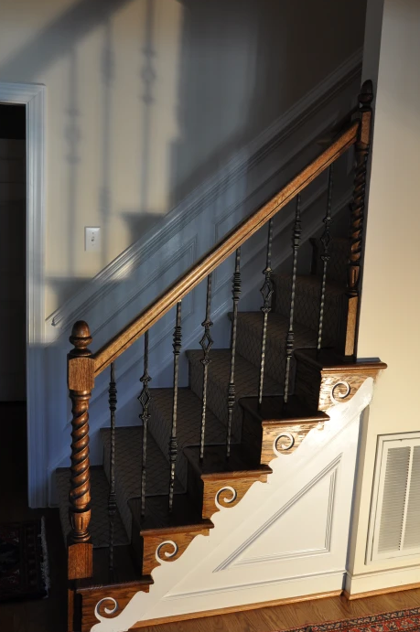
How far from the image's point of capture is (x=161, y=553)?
8.32 ft

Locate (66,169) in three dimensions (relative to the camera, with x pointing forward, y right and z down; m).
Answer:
(3.33, -0.74, -0.75)

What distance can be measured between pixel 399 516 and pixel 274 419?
79 centimetres

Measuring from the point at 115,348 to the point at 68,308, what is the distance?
111cm

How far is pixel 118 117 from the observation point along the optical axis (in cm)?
337

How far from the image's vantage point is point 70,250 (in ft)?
11.1

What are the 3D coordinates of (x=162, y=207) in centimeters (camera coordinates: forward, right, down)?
(352, -26, -59)

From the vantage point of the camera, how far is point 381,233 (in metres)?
2.62

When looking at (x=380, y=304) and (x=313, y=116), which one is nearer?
(x=380, y=304)

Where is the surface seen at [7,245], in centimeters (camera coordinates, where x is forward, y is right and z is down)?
(509, -159, -55)

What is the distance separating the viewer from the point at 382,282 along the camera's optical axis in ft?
8.74

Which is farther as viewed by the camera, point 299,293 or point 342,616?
point 299,293

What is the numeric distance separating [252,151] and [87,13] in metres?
1.10

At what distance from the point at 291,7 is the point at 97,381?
2306mm

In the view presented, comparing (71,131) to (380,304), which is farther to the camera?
(71,131)

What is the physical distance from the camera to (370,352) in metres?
2.70

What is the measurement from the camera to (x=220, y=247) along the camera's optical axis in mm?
2443

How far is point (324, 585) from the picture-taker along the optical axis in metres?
2.85

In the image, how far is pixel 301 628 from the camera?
103 inches

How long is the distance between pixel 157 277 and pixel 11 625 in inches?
70.8

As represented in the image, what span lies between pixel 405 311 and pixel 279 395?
2.13ft
